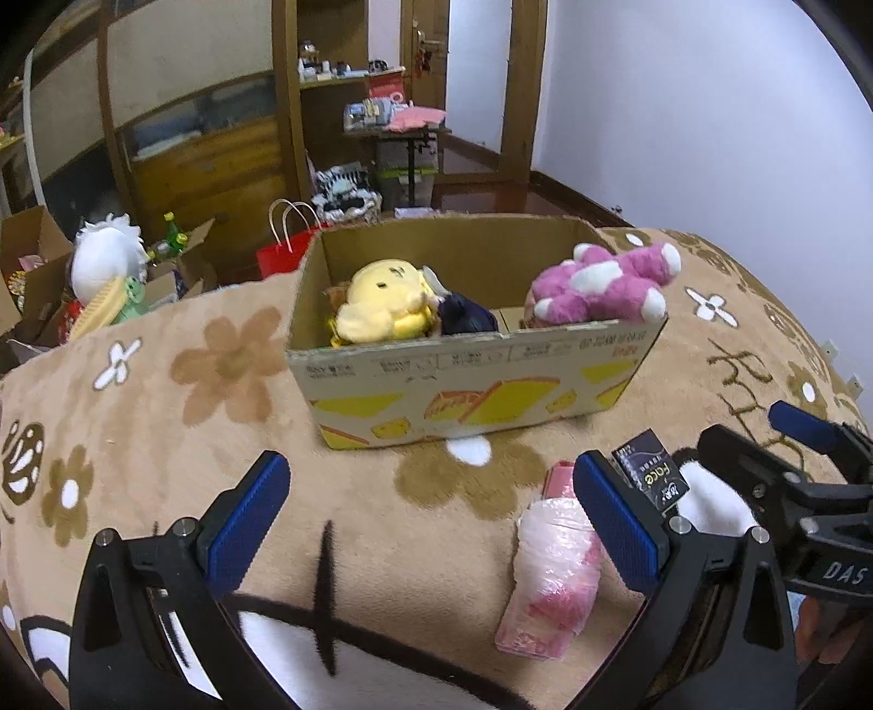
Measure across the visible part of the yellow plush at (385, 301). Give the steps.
Real size: about 5.6 cm
Edge pixels: (346, 301), (428, 301)
Size in pixels = 428 - 346 = 82 px
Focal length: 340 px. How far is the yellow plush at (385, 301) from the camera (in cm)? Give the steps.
Distance = focal length * real size / size in pixels = 340 * 5.6 / 82 = 23.2 cm
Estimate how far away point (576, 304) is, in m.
0.20
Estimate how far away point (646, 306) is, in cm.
15.7
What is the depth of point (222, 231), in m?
1.12
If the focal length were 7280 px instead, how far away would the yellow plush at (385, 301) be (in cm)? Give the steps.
Distance = focal length * real size / size in pixels = 7280 * 5.6 / 82 = 497.2 cm
